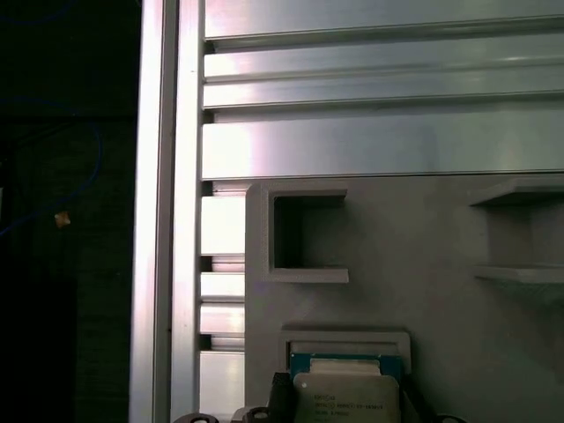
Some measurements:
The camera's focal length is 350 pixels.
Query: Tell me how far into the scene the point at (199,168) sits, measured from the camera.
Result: Approximately 0.186 metres.
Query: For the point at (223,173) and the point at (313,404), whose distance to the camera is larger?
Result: It's the point at (223,173).
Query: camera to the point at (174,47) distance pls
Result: Maybe 0.196 metres.
